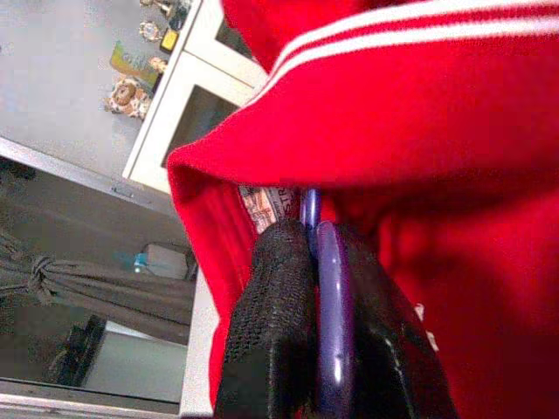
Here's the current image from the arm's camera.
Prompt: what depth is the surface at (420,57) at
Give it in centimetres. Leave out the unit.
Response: 7.1

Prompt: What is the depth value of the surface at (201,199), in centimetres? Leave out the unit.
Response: 12.7

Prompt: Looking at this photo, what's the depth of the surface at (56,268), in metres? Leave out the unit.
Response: 1.130

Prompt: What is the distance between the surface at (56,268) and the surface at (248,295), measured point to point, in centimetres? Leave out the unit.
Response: 129.3

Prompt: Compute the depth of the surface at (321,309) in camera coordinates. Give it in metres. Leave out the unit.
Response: 0.060

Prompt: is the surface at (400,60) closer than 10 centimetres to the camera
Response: yes

